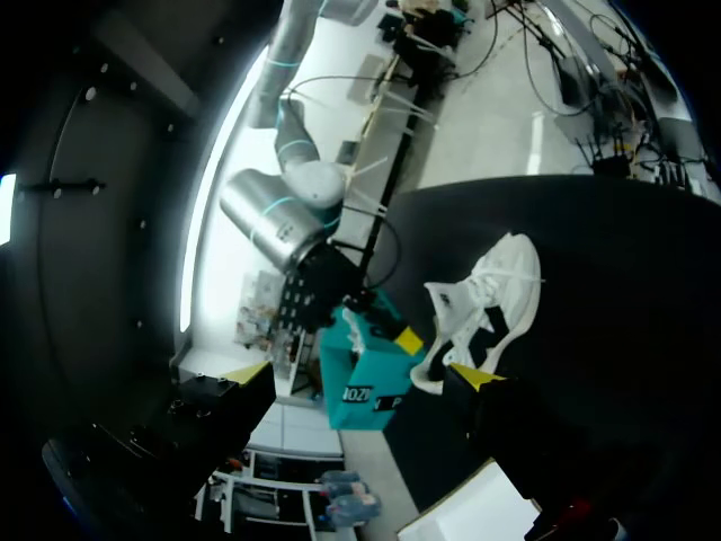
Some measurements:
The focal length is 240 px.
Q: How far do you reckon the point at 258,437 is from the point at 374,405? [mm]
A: Somewhere around 2704 mm.
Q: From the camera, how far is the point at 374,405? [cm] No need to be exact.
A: Looks like 52 cm.
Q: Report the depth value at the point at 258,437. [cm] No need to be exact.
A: The camera is 223 cm from the point at 258,437.
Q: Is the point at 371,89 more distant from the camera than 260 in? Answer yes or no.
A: no
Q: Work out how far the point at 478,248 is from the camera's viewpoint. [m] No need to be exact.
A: Maybe 0.44 m.
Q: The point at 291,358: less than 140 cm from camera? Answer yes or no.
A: no
